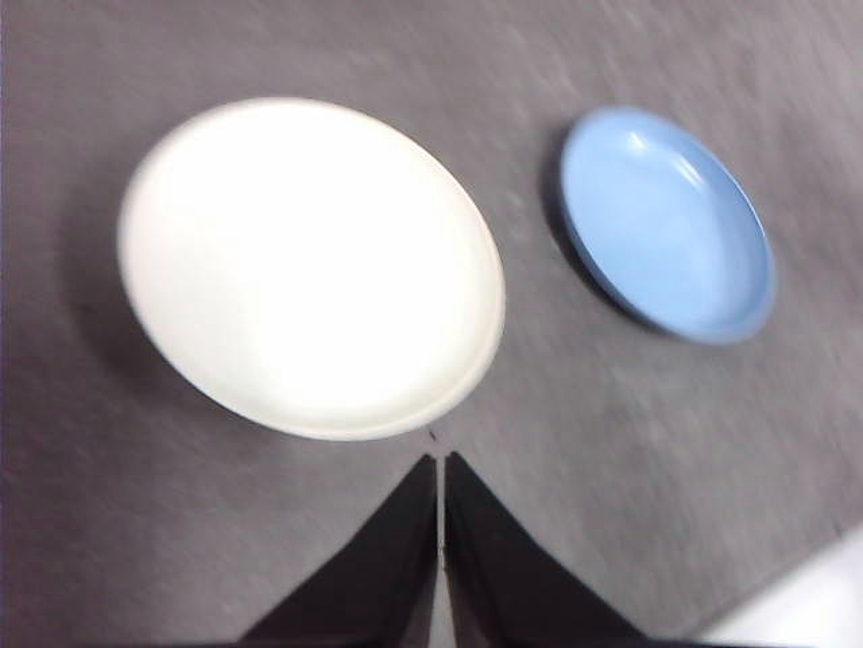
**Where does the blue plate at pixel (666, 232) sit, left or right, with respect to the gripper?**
right

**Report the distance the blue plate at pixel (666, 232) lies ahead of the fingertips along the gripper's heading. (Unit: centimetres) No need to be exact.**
38 cm

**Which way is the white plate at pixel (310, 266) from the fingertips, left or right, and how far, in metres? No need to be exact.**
0.07 m left

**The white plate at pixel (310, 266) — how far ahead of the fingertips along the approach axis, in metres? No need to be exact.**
0.23 m

